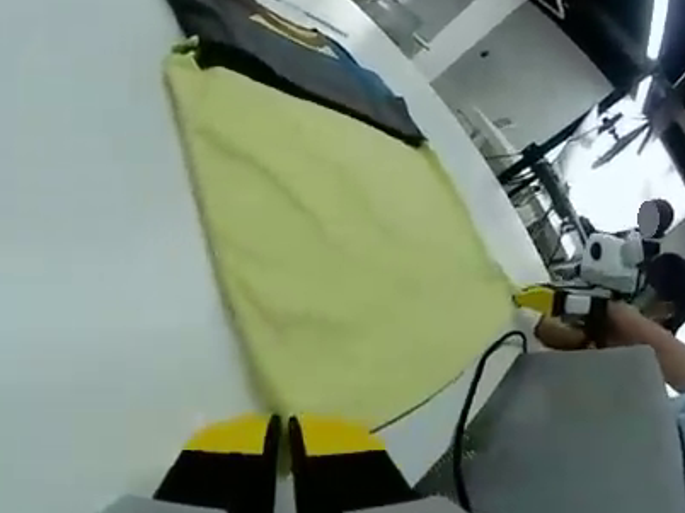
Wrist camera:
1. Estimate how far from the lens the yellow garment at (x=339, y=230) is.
21cm
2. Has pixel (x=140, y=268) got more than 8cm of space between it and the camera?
yes
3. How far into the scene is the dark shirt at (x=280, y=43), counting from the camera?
30cm
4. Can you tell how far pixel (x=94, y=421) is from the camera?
8cm
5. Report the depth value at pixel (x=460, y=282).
31cm
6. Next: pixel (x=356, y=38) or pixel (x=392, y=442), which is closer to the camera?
pixel (x=392, y=442)
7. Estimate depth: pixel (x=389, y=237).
25cm
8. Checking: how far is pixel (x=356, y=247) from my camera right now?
22cm
